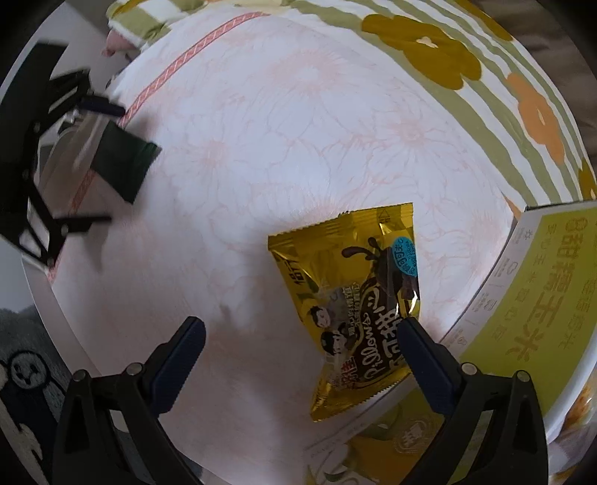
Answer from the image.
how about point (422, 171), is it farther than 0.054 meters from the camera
Yes

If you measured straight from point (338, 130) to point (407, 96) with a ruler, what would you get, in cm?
Roughly 6.5 centimeters

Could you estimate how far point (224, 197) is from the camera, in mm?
Roughly 134 millimeters

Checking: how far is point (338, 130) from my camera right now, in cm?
Roughly 12.7 centimeters

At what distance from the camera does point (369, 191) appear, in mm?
Roughly 128 millimeters

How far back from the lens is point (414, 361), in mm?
Roughly 80 millimeters

